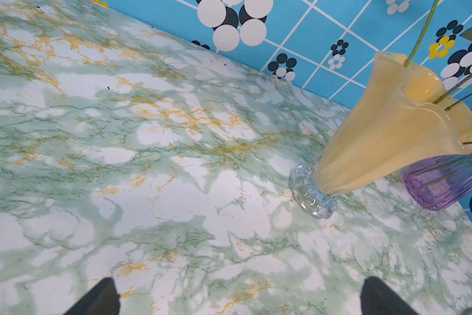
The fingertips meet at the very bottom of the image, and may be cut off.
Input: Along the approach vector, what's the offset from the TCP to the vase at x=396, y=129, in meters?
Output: 0.206 meters
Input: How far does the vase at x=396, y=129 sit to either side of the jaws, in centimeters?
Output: 17.8 centimeters right
